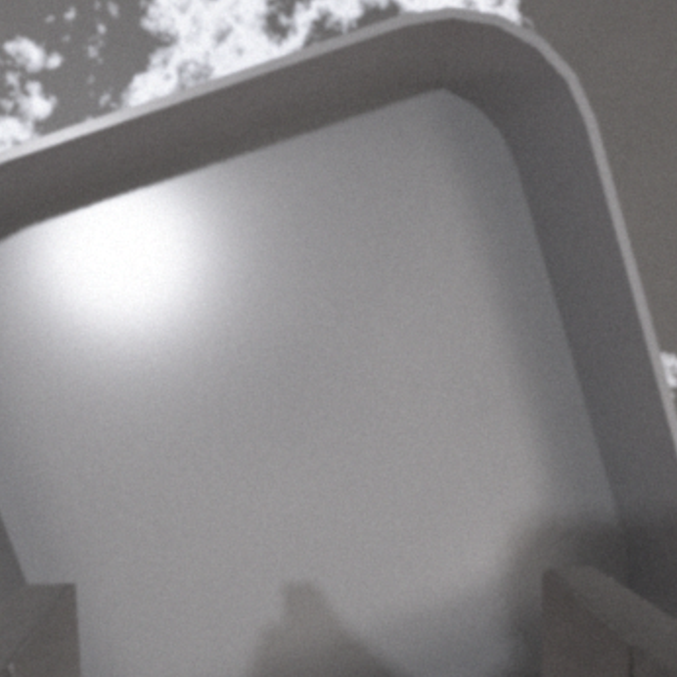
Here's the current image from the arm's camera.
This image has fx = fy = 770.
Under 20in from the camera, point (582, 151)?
Yes
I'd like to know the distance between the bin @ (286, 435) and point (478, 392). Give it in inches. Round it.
3in
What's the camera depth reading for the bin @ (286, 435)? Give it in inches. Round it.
13in
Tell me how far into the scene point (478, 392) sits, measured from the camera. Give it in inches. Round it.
13in
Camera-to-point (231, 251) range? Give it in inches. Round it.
12in
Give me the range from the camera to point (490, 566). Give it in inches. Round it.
13in
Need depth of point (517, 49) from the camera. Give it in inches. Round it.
11in
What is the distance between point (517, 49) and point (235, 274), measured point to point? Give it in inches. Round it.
5in
